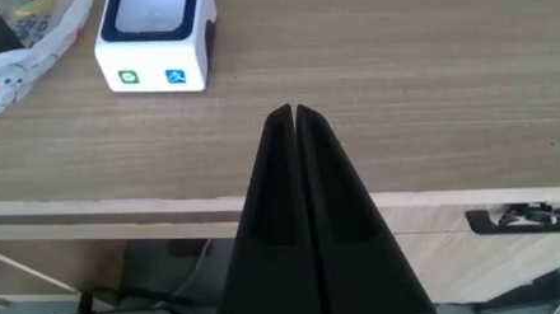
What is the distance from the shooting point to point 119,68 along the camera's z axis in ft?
1.23

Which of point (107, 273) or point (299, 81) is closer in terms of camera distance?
point (299, 81)

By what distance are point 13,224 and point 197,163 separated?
24.2 cm

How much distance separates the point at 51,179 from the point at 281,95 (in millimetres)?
227

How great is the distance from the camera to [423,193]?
36.0 centimetres

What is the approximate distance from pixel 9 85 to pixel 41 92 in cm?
3.9

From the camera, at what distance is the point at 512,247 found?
54.7cm

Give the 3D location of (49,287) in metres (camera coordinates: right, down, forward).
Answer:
(-0.512, 0.291, 0.904)

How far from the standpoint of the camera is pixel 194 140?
38.2 centimetres

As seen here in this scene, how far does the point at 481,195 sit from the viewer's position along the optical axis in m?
0.36

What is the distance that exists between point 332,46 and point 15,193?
1.102 feet

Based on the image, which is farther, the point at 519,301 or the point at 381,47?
the point at 519,301

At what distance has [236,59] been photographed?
1.412ft

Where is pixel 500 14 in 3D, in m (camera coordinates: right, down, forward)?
(0.238, -0.155, 0.455)

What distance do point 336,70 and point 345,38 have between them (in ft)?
0.15

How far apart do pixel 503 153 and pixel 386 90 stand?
0.379 ft

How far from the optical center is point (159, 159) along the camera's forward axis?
0.37 metres

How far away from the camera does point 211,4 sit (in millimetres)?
426

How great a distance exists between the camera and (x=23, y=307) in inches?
38.98

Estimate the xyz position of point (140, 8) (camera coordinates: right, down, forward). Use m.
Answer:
(-0.131, -0.140, 0.378)

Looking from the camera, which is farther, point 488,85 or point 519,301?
point 519,301
